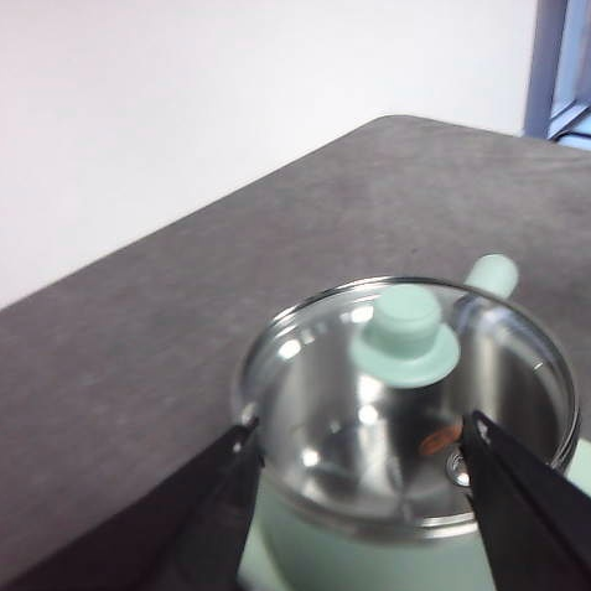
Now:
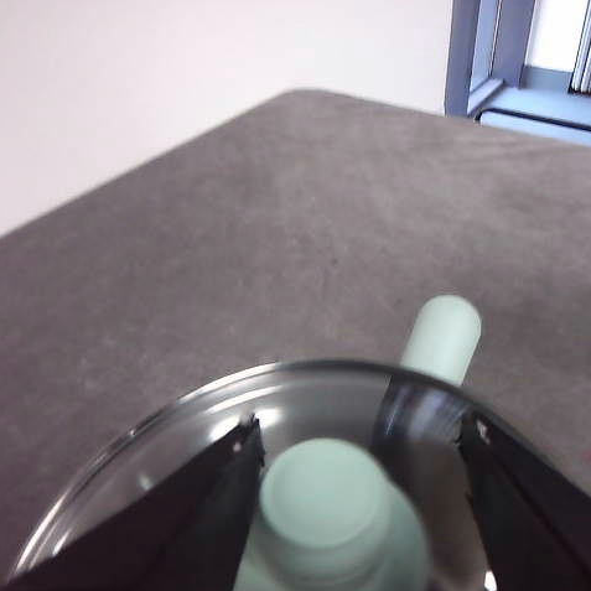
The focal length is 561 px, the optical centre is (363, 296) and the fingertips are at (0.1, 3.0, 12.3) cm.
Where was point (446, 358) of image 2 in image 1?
[493, 286]
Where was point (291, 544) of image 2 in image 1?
[390, 317]
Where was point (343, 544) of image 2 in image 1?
[417, 318]
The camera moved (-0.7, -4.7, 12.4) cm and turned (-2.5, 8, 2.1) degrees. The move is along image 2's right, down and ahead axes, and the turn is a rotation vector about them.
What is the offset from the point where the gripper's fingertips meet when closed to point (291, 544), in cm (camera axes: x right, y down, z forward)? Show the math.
In image 1: (390, 317)
Lens distortion: small
Without the rotation = (390, 317) rotated by (2.5, -8, -2.1) degrees = (312, 293)
Shift in y = 293 - 544 = -251 px
Pixels from centre = 293 - 296 = -3 px
Depth = (focal length * move down - pixels from centre * move ahead) / shift = (561 * (-4.7) - (-3) * 12.4) / (-251) = (-2636.7 - (-37.2)) / (-251) = -2599.5 / (-251) = 10.4 cm
Right of the camera = (x - centre x) * depth / focal length = (291 - 363) * 10.4 / 561 = -1.3 cm
Down from the camera = (y - centre y) * depth / focal length = (544 - 296) * 10.4 / 561 = 4.6 cm
From the fingertips = (right, down, depth) - fingertips = (-1.3, 4.6, 10.4) - (0.1, 3.0, 12.3) = (-1.4, 1.6, -1.9) cm
Would the fingertips close on that exact spot? yes
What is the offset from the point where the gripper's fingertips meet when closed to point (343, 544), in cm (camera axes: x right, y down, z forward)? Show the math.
In image 1: (417, 318)
Lens distortion: small
Without the rotation = (417, 318) rotated by (2.5, -8, -2.1) degrees = (339, 293)
Shift in y = 293 - 544 = -251 px
Pixels from centre = 293 - 296 = -3 px
Depth = (focal length * move down - pixels from centre * move ahead) / shift = (561 * (-4.7) - (-3) * 12.4) / (-251) = (-2636.7 - (-37.2)) / (-251) = -2599.5 / (-251) = 10.4 cm
Right of the camera = (x - centre x) * depth / focal length = (343 - 363) * 10.4 / 561 = -0.4 cm
Down from the camera = (y - centre y) * depth / focal length = (544 - 296) * 10.4 / 561 = 4.6 cm
From the fingertips = (right, down, depth) - fingertips = (-0.4, 4.6, 10.4) - (0.1, 3.0, 12.3) = (-0.5, 1.6, -1.9) cm
Would the fingertips close on that exact spot? yes
